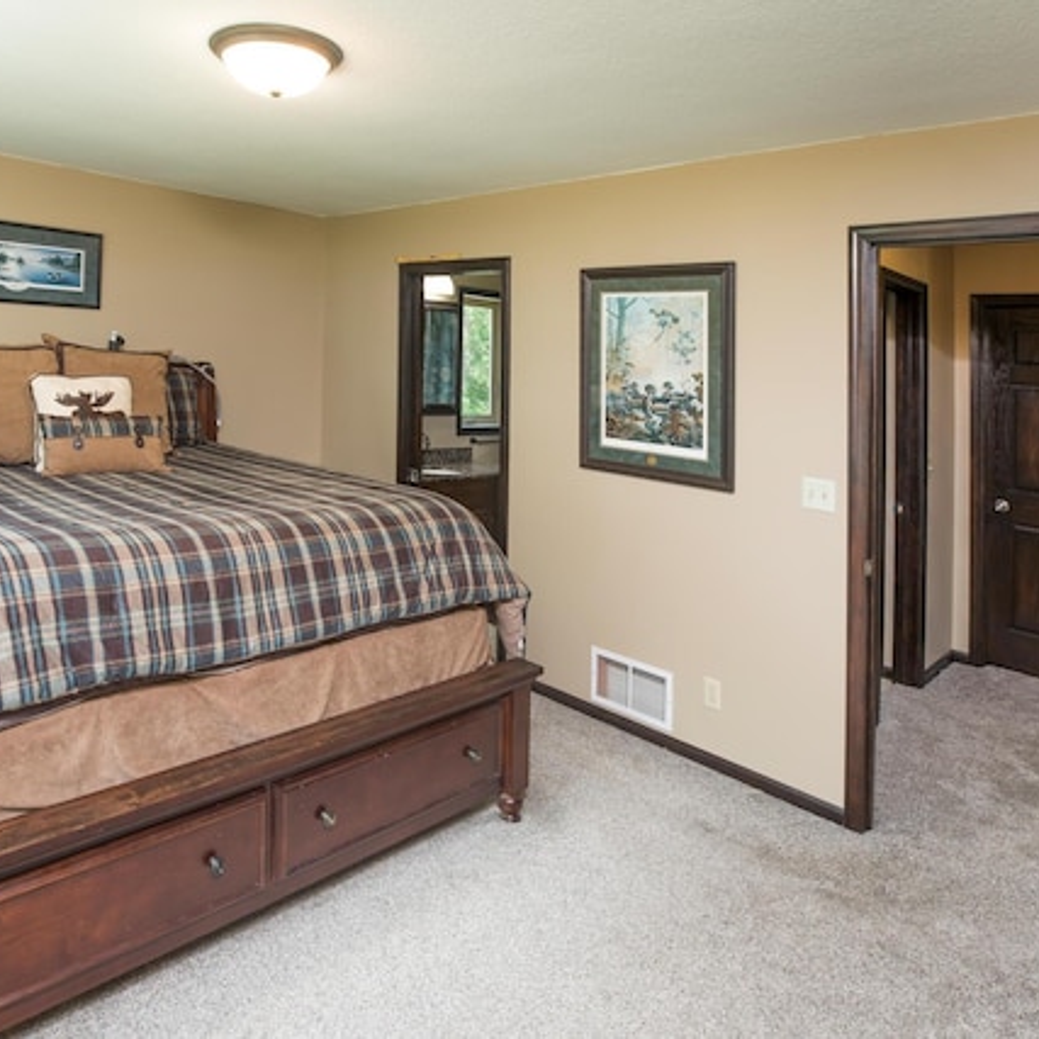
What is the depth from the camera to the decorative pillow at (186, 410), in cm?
432.0
